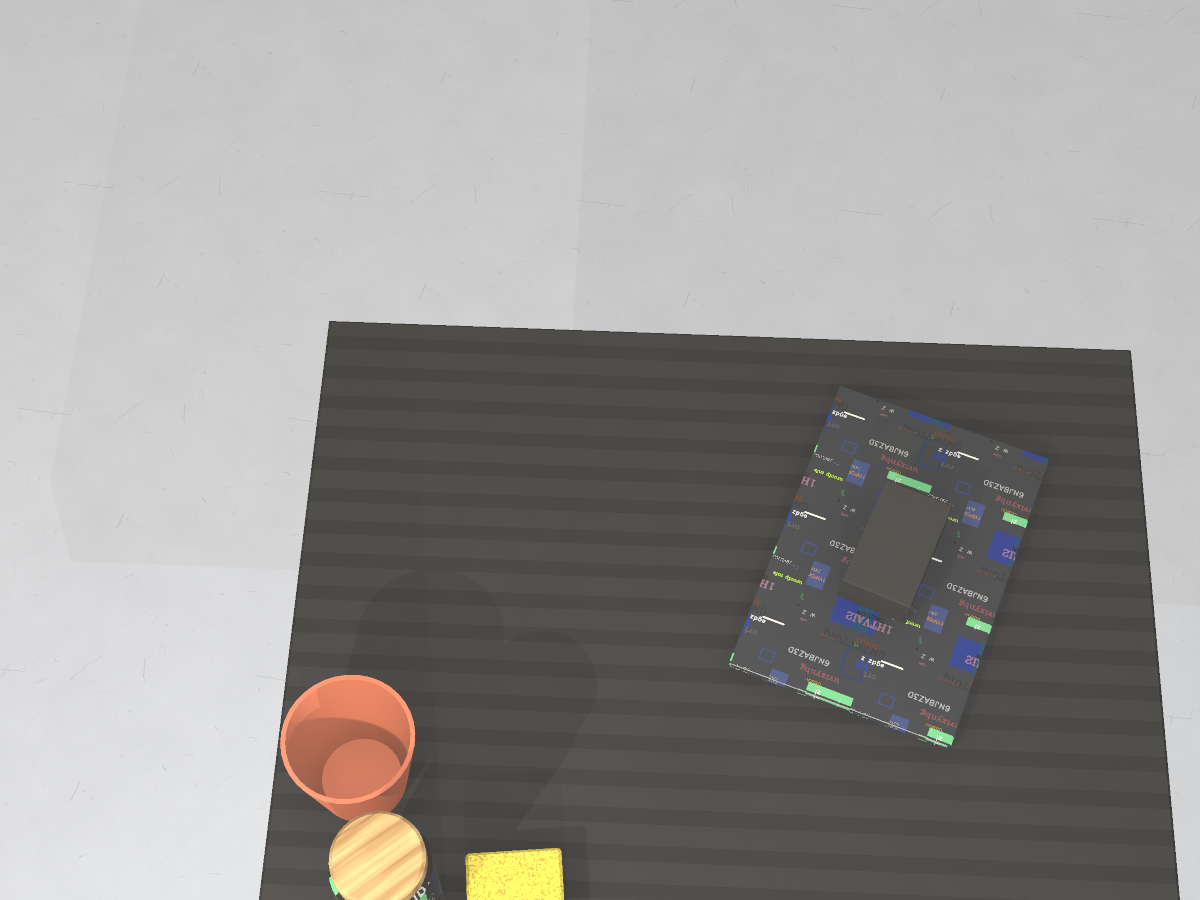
1. Is the spot at pixel (703, 309) nearer to the camera than the cup at (349, 745), or the other way round? Use a full sentence.
Comparing the cup at (349, 745) and the spot at pixel (703, 309), the smaller distance from the camera belongs to the cup at (349, 745).
2. Estimate how far from the lens the spot at pixel (211, 390) is. Use meters. Use a full sentence.
Along the camera's viewing axis, the spot at pixel (211, 390) is 2.21 m out.
3. What depth does the camera see the book at (952, 594) at? Use meters. Use a full sentence.
The camera is separated from the book at (952, 594) by 1.35 m.
4. Could you check if the box at (894, 551) is closer to the camera than 0.9 m?
No.
5. Where along the depth axis is the spot at pixel (986, 653), counting from the camera? Use meters. Use a full sentence.
In camera coordinates, the spot at pixel (986, 653) has a depth of 1.34 m.
6. quick check: the spot at pixel (786, 293) or the spot at pixel (379, 849) closer to cam? Use a full sentence.
Of the spot at pixel (786, 293) and the spot at pixel (379, 849), the one in front from the camera's view is the spot at pixel (379, 849).
7. Report the depth value at the spot at pixel (258, 780). Use meters. Use a full sentence.
The camera sees the spot at pixel (258, 780) at a depth of 2.00 m.
